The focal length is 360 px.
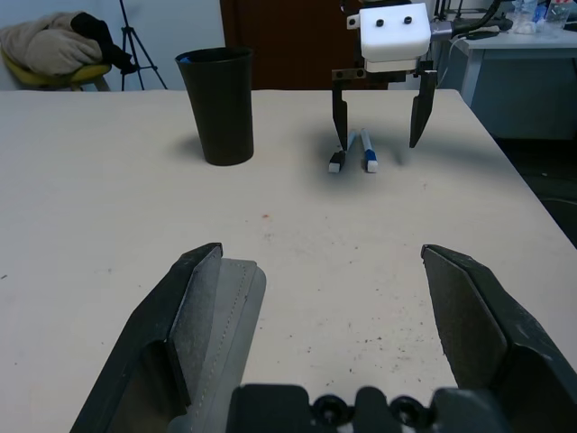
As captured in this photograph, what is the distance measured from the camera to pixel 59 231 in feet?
1.042

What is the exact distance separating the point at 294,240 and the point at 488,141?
291 millimetres

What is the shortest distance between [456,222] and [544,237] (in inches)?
2.50

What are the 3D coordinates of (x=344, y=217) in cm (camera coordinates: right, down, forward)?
(4.9, 0.0, 31.0)

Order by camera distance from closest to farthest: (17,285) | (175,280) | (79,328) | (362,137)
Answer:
(175,280)
(79,328)
(17,285)
(362,137)

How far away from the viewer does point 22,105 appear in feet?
2.193

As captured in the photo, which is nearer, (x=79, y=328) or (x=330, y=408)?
(x=330, y=408)

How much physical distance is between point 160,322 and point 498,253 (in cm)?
25.9

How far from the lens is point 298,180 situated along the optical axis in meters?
0.369

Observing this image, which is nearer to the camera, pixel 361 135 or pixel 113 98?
pixel 361 135

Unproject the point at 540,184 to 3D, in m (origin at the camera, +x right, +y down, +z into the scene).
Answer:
(1.180, -0.155, 1.644)

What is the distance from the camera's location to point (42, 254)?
29.1cm

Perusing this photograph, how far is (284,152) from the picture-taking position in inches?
16.84

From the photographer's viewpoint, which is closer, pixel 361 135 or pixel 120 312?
pixel 120 312

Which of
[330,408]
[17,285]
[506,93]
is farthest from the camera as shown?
[506,93]

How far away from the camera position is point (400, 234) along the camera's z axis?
286 mm

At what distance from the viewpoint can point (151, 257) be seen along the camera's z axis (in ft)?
0.919

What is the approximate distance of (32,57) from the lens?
50.72 inches

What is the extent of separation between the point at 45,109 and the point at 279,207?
1.852ft

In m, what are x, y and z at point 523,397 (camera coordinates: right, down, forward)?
(0.047, 0.036, 0.071)

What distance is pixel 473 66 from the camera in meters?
1.147

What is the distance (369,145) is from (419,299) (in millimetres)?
223

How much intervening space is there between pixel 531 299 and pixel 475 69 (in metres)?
1.169
